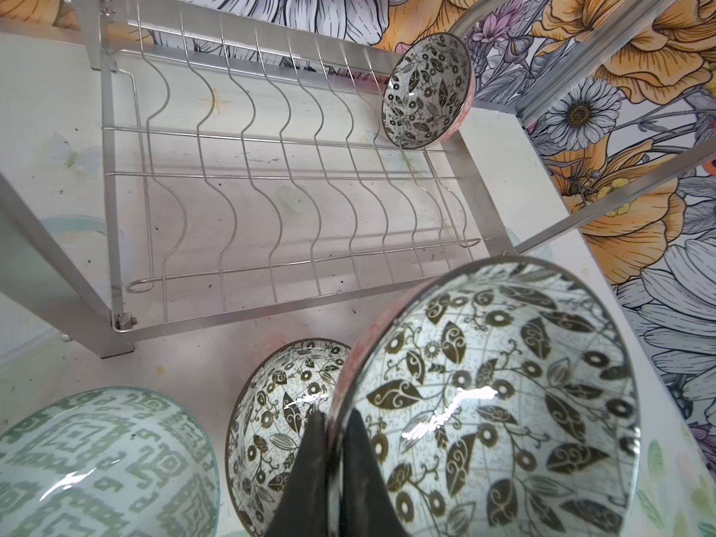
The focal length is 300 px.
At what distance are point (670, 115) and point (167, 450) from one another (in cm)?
79.0

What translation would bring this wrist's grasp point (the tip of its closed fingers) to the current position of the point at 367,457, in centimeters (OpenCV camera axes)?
(1.0, -0.5, -2.0)

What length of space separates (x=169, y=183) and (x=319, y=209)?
147mm

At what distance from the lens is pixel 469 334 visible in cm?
13.9

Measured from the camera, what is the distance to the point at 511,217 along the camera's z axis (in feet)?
1.618

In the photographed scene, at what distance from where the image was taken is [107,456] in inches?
7.06

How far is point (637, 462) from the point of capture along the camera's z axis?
11.8 cm

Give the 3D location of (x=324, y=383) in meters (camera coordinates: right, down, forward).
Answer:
(-0.029, 0.087, 0.247)

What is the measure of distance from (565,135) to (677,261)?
285mm

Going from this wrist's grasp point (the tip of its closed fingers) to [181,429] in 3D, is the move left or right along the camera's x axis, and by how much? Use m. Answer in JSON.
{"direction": "left", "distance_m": 0.099}

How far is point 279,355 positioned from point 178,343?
0.088m

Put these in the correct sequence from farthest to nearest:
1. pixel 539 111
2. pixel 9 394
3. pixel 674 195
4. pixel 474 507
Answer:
1. pixel 539 111
2. pixel 674 195
3. pixel 9 394
4. pixel 474 507

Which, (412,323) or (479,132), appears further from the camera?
(479,132)

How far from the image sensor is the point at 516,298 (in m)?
0.124

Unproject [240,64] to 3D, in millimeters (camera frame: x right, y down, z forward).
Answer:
(-140, -226, 340)

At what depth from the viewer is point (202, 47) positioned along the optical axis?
1.013 feet

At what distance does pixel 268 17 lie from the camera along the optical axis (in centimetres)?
34.9

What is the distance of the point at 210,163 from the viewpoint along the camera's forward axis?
28.9 centimetres

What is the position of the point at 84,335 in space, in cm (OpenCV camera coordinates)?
(-15.1, 3.5, 15.6)

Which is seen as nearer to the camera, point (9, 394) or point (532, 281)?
point (532, 281)

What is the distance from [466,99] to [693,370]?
592 millimetres

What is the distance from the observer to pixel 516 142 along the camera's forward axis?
0.592 m

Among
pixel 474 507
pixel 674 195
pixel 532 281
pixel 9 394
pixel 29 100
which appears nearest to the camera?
pixel 532 281

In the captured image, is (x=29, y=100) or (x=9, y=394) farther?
(x=29, y=100)

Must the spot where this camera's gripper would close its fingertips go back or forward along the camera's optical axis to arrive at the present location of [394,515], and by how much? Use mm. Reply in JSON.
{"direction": "back", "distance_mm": 34}

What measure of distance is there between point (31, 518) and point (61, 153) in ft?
0.802

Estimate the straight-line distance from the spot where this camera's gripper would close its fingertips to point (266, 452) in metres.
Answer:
0.154
